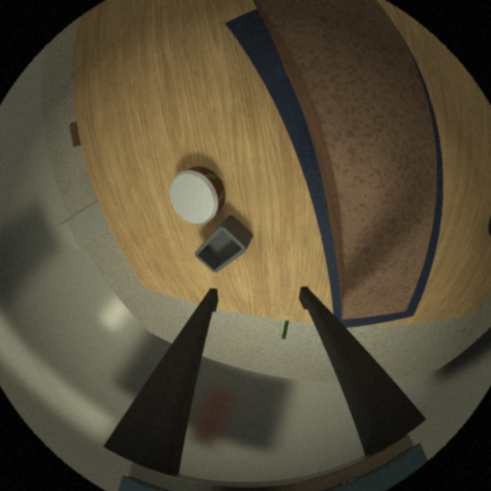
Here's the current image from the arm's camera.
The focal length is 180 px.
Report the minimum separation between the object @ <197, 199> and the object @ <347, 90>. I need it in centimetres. 13.3 centimetres
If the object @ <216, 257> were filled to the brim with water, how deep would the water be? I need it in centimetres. 3.1 centimetres
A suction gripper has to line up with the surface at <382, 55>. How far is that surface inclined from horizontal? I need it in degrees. 0°
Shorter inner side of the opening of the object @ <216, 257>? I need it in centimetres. 4.0 centimetres
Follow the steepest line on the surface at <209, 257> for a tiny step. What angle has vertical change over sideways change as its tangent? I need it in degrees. 89°
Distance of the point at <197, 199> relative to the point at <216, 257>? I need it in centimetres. 12.5 centimetres
